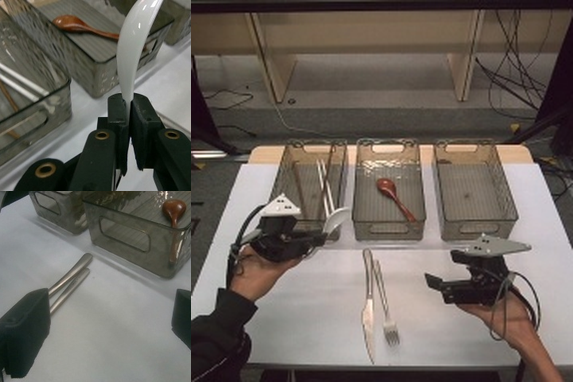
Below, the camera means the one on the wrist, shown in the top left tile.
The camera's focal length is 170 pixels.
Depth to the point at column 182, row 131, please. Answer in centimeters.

roughly 23cm

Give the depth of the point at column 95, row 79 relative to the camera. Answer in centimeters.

roughly 21cm

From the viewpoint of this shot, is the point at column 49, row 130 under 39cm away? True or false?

true

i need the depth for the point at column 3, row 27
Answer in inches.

roughly 11in

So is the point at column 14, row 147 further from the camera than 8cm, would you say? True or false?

true

